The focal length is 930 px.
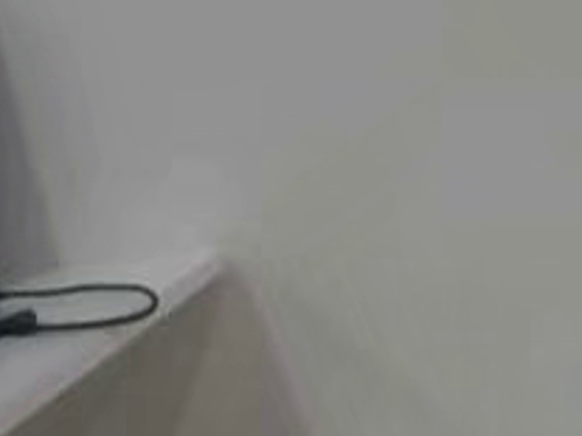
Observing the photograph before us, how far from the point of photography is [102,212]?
774 millimetres

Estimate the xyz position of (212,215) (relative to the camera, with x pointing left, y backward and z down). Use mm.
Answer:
(58, -743, -2)

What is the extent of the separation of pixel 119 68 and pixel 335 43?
6.85 inches

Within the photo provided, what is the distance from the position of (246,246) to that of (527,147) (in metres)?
0.23

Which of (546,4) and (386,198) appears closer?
(546,4)

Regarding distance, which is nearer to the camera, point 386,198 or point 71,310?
point 71,310

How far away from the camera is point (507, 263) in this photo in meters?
0.67

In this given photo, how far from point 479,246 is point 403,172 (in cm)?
7.8

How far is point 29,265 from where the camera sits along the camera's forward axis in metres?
0.80

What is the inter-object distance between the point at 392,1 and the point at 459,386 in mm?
294

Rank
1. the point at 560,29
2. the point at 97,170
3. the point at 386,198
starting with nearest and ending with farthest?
the point at 560,29, the point at 386,198, the point at 97,170

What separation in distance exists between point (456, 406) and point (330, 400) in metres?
0.10

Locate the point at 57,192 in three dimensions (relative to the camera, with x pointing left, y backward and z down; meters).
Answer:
(0.182, -0.783, -0.020)

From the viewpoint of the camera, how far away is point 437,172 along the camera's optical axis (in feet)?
2.22

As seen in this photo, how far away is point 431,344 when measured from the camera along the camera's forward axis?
70.5cm

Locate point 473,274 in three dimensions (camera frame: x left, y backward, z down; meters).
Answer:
(-0.138, -0.683, 0.042)

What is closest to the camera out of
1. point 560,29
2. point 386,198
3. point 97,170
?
point 560,29

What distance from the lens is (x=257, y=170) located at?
0.72 metres

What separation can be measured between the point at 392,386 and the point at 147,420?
216 millimetres

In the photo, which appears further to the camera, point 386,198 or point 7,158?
point 7,158

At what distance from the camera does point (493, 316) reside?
0.68 m

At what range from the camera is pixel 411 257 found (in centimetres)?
69.7

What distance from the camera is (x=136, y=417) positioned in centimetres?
80.5
